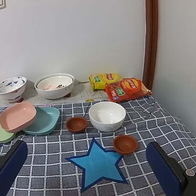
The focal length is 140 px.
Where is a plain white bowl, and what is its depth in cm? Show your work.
Position in the image: (107, 116)
Endpoints: (89, 116), (125, 116)
Apparent size = 125 - 89 = 36 px
Real size ≈ 12.0 cm
Distance from the camera = focal length * real size / apparent size = 140 * 12.0 / 36 = 46.7 cm
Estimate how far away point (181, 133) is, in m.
0.407
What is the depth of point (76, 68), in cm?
74.7
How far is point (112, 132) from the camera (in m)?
0.432
